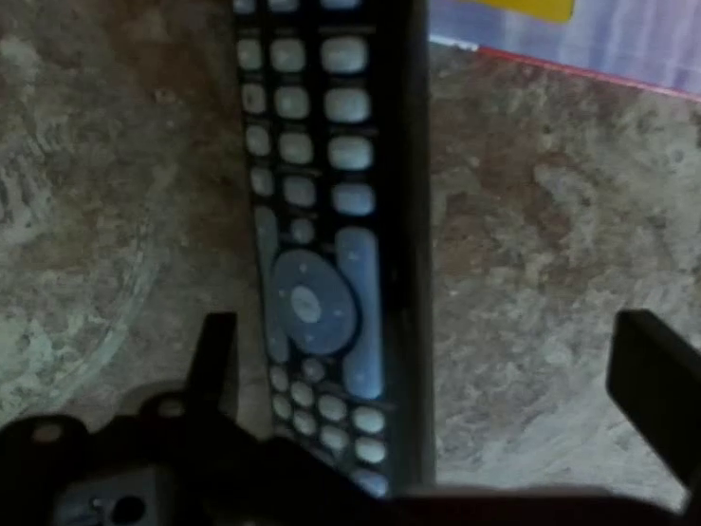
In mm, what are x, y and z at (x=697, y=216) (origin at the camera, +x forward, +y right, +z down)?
(196, 93, -13)

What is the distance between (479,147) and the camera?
18.0cm

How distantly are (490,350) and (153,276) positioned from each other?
98 mm

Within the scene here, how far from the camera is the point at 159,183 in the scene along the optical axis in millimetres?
175

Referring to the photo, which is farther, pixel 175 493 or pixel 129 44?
pixel 129 44

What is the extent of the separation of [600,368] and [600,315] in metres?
0.017

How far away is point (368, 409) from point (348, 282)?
3.0cm

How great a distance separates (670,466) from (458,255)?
0.242 feet

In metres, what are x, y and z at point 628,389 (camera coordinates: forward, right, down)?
(0.156, 0.060, 0.027)

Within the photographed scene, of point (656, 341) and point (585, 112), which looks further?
point (585, 112)

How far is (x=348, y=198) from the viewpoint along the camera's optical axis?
0.137 meters

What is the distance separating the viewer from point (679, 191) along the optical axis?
19.2 cm

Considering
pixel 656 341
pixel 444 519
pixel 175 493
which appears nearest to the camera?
pixel 444 519

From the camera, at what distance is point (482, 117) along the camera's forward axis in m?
0.177

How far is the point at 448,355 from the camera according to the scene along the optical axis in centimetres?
20.3

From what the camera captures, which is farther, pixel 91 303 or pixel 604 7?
pixel 91 303

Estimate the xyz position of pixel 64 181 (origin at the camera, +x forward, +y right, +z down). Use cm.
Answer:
(17.2, -7.3, -2.1)

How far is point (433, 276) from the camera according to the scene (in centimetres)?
19.4

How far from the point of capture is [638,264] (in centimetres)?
19.9

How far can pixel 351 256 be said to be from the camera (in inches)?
5.54

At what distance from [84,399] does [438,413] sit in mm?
103

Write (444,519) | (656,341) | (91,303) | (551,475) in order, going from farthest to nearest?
(551,475), (91,303), (656,341), (444,519)
